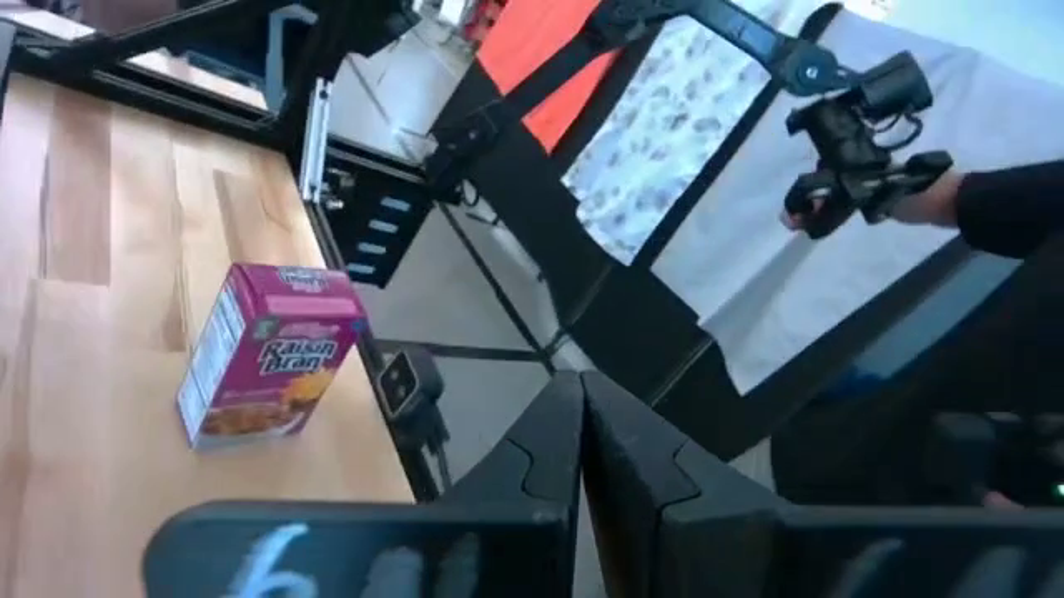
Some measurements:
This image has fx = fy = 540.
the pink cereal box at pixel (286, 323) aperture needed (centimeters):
8.0
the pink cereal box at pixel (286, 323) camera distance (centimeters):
30.3
